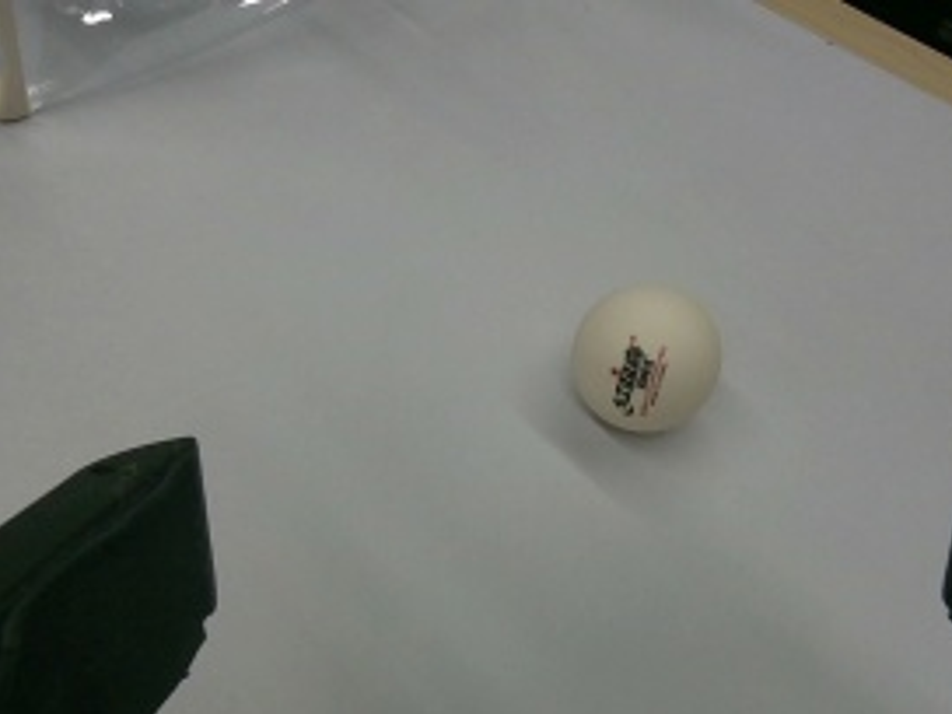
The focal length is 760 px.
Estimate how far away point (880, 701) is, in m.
0.176
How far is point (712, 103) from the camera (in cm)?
32.2
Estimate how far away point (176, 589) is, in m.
0.079
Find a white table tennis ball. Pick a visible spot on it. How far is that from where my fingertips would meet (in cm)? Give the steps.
Where the fingertips would meet: at (573, 463), depth ≈ 11.2 cm
White table tennis ball: at (645, 355), depth ≈ 18.6 cm
Ahead = object depth - fingertip depth = 18.6 - 11.2 = 7.4 cm
Right of the fingertips ≈ 2.4 cm
Down from the fingertips ≈ -2.2 cm
Straight-line distance = sqrt(ahead^2 + right^2 + down^2) = sqrt(7.4^2 + 2.4^2 + (-2.2)^2) = 8.1 cm
